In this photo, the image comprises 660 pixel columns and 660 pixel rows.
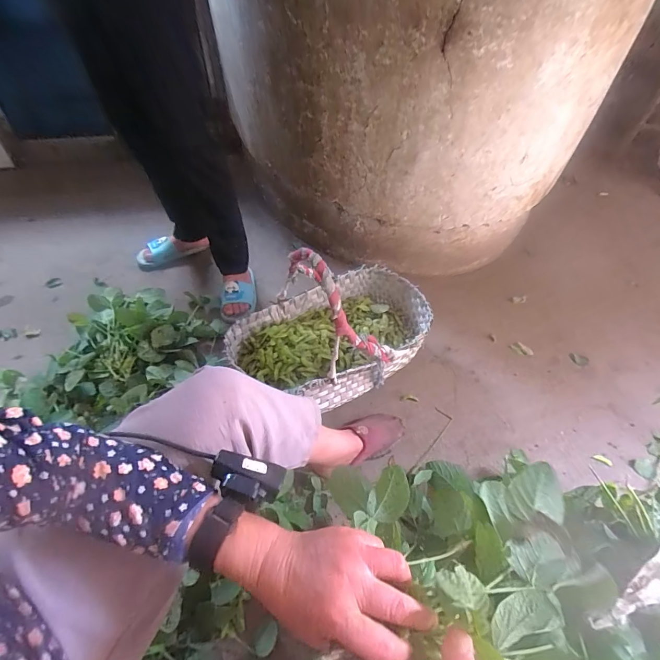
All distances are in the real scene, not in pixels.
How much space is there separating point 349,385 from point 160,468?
510mm

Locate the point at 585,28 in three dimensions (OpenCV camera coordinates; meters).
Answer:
(0.543, -0.641, 0.781)

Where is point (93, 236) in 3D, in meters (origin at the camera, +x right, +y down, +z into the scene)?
(-1.033, -0.410, 1.604)

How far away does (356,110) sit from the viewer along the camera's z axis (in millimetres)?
896

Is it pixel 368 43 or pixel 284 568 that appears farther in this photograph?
pixel 368 43

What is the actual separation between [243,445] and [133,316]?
0.644 meters

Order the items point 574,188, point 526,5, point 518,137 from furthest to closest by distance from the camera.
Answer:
point 574,188 > point 518,137 > point 526,5

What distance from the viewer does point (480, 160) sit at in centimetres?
91.2

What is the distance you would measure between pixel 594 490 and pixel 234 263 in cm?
103.3

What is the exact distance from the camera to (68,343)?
1043 mm

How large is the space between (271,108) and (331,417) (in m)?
0.976

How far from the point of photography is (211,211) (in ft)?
4.076

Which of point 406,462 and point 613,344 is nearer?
point 406,462

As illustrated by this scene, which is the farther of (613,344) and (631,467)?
(613,344)

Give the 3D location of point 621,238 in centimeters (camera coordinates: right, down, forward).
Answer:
(119.6, -37.7, 150.7)

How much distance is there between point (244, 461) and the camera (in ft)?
1.171

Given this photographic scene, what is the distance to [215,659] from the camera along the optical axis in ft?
1.880

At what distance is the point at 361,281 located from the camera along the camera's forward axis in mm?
987

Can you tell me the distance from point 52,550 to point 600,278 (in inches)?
62.03

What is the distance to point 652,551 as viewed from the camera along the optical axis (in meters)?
0.500

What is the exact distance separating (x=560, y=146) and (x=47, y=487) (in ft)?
4.220

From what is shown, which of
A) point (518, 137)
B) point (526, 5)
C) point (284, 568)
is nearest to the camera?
point (284, 568)

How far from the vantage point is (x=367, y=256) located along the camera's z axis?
1232 millimetres
